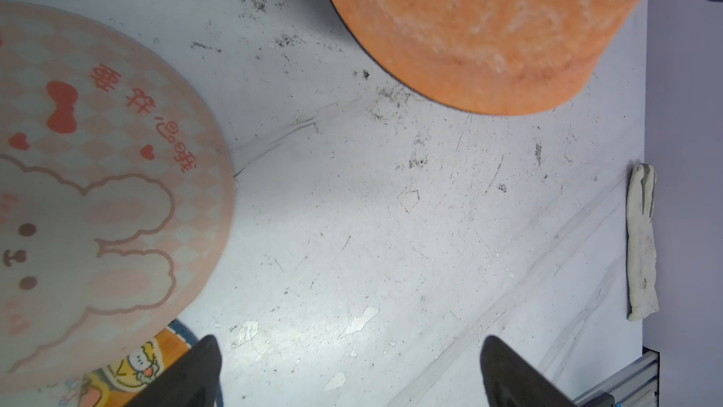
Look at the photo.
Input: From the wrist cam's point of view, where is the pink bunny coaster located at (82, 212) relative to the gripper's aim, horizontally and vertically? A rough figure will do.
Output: 149 millimeters left and 17 millimeters up
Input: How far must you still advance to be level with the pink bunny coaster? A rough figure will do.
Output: About 64 millimeters
